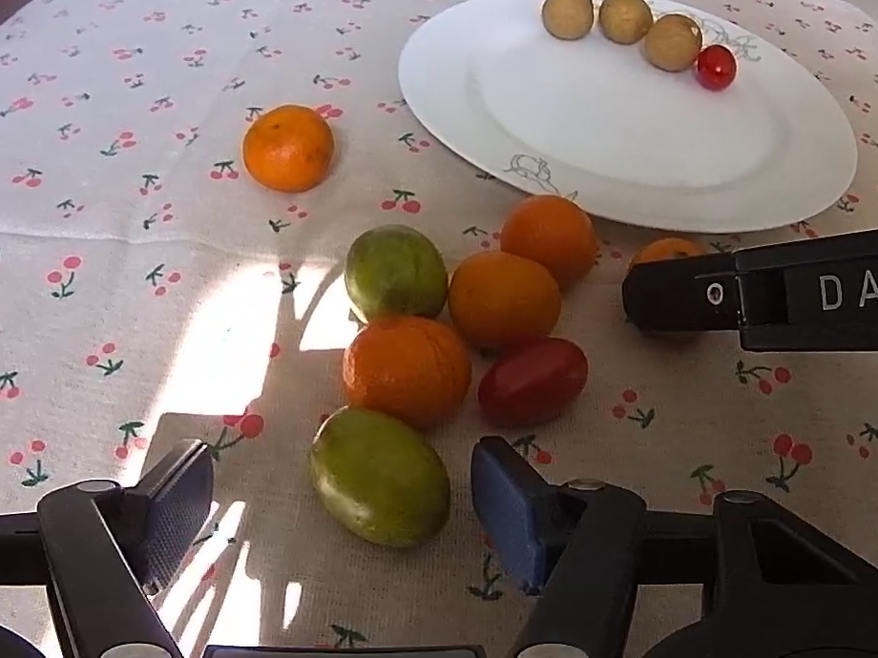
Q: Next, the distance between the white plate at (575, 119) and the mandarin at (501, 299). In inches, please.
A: About 4.9 in.
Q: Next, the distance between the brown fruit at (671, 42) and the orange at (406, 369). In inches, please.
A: About 8.7 in.
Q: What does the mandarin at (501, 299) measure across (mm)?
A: About 32 mm.
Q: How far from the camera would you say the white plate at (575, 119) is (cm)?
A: About 27.6 cm.
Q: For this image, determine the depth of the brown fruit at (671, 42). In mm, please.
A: About 289 mm.
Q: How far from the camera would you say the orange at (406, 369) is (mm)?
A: About 172 mm.
